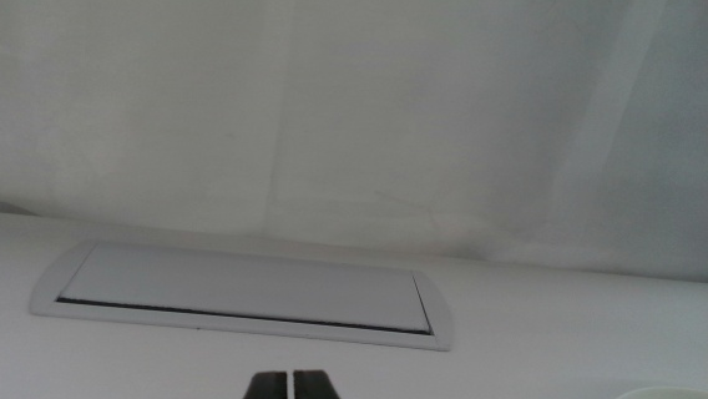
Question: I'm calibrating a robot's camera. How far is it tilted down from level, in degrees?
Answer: 23

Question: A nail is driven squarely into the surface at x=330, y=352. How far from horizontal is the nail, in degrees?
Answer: 90

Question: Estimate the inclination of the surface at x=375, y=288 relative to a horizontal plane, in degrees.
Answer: 1

